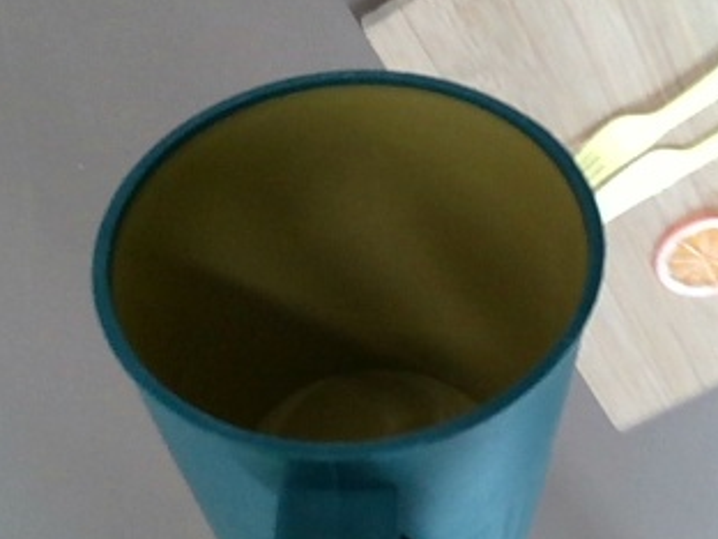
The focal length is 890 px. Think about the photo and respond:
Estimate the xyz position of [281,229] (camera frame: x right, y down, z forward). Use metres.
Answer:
(-0.015, -0.008, 0.183)

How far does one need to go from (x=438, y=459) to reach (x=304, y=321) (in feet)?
0.274

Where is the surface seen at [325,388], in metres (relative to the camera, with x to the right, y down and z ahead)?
(-0.008, 0.029, 0.219)

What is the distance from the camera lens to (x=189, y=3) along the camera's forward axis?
0.422 m

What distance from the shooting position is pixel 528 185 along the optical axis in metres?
0.159

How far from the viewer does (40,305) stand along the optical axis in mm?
510

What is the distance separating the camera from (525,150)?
0.508 feet

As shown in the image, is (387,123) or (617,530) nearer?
(387,123)

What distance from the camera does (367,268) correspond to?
0.195 metres

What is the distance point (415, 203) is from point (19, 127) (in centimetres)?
32.7

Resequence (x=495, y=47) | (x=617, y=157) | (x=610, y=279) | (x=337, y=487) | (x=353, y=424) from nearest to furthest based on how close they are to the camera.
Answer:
(x=337, y=487) → (x=353, y=424) → (x=495, y=47) → (x=617, y=157) → (x=610, y=279)

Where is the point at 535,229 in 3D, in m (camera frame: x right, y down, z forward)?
(0.032, -0.007, 0.162)

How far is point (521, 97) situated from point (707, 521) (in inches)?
16.47

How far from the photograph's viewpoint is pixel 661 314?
21.10 inches

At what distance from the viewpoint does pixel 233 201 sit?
0.571 ft

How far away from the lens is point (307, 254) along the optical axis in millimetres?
189

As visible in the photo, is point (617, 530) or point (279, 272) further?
point (617, 530)

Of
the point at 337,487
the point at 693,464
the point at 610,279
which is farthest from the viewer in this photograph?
the point at 693,464

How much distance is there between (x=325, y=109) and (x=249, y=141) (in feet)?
0.050

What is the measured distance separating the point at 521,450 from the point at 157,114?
355mm

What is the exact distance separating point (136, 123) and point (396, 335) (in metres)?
0.284

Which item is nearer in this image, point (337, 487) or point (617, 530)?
point (337, 487)

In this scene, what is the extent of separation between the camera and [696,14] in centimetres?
42.8
